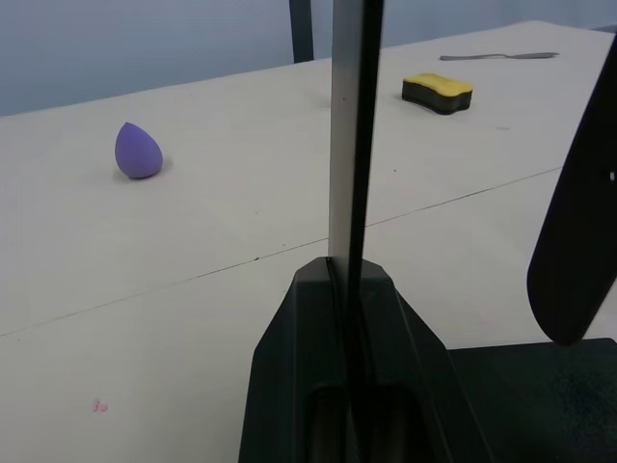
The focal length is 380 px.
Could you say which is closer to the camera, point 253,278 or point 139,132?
point 253,278

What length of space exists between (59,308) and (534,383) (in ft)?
0.75

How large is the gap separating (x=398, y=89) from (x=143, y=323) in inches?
15.23

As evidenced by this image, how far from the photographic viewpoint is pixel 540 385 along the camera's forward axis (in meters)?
0.14

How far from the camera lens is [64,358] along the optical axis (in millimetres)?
177

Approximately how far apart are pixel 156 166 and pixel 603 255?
305mm

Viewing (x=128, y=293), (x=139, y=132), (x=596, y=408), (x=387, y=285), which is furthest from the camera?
(x=139, y=132)

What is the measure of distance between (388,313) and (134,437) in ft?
0.42

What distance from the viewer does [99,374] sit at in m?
0.17

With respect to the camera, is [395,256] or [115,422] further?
[395,256]

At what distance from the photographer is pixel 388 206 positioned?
0.25 m

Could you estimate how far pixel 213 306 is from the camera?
7.70 inches

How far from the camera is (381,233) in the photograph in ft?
0.76

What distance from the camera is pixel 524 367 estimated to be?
14.6 centimetres

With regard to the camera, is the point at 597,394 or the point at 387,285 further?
the point at 597,394

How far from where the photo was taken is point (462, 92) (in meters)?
0.37

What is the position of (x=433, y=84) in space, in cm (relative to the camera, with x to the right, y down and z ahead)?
(13.1, -15.0, 38.2)

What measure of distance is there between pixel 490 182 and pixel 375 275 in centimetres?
23.0

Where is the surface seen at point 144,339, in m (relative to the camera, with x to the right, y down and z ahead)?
(-0.077, 0.051, 0.183)

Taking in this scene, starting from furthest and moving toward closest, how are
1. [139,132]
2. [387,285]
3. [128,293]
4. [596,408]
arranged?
[139,132], [128,293], [596,408], [387,285]

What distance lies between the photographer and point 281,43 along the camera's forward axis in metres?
0.70

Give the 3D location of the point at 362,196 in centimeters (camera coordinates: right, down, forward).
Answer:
(0.9, -0.6, 6.2)
